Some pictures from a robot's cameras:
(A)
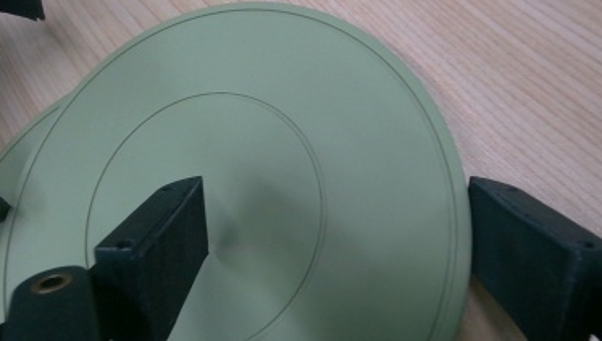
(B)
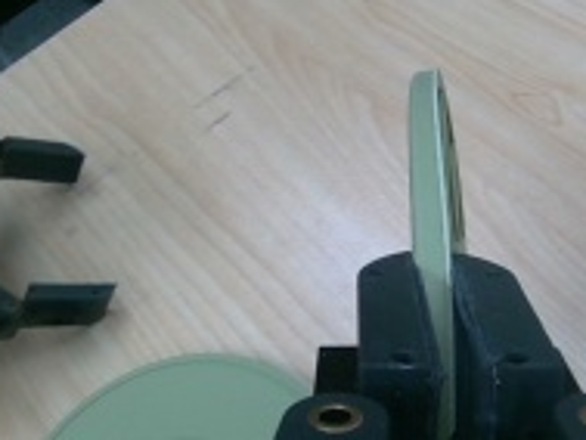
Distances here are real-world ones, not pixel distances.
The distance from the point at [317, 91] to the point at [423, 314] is 12.0 inches.
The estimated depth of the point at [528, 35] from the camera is 14.0 inches.
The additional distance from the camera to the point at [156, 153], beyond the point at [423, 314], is 12.0 inches.
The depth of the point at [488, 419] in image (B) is 2.9 inches.
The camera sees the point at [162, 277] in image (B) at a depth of 13.5 inches.
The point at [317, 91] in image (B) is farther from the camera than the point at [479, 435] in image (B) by 11.9 inches.
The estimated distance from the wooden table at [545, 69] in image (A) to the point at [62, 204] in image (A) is 6.3 inches.
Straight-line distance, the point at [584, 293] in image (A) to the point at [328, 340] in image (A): 2.0 inches.
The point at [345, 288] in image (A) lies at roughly 3.3 inches from the camera.
